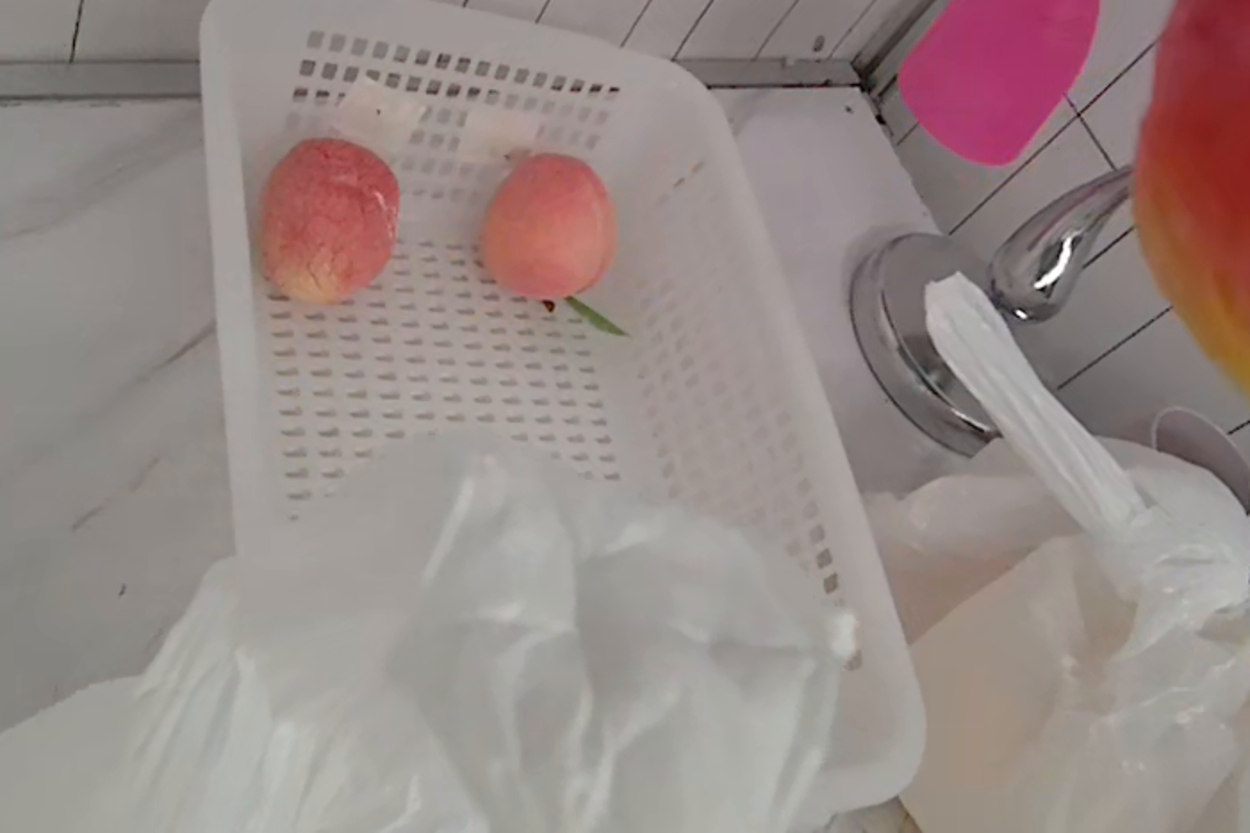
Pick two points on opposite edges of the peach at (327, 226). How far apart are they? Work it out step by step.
Physical size ≈ 6.8 cm
Edges: (321, 301), (336, 140)
Size in pixels = √((336 - 321)² + (301 - 140)²) = 162 px
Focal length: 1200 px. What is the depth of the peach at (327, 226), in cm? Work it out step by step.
Distance from the camera = focal length · physical size / size in pixels = 1200 · 6.8 / 162 = 50.4 cm
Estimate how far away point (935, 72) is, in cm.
64.8
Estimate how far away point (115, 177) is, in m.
0.554
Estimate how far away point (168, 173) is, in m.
0.569
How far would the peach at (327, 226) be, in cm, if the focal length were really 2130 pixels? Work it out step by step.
Distance from the camera = focal length · physical size / size in pixels = 2130 · 6.8 / 162 = 89.4 cm
